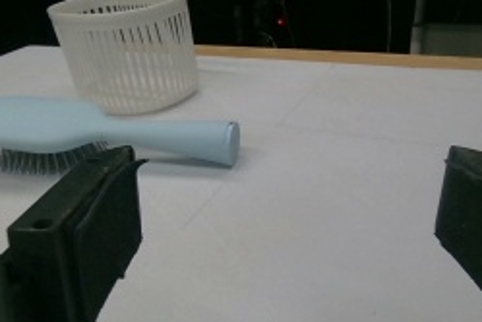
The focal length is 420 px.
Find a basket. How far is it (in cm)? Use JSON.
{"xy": [122, 30], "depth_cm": 34.0}
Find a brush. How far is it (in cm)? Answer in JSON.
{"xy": [28, 134], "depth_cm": 28.7}
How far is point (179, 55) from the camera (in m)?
0.378
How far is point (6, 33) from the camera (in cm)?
78.9
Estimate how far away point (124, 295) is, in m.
0.204
